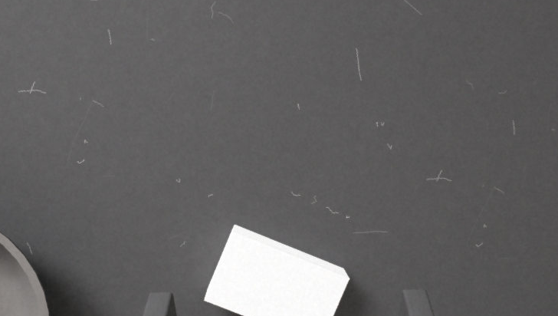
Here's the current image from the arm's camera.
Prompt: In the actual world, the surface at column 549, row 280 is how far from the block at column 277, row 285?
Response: 117 millimetres.

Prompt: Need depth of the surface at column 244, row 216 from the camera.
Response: 214 millimetres.

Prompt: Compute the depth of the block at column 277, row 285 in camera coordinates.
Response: 201 millimetres.

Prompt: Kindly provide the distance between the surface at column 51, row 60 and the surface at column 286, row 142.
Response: 97 millimetres.

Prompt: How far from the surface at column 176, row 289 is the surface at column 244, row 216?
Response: 41 millimetres.

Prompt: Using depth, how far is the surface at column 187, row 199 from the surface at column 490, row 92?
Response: 131 millimetres.

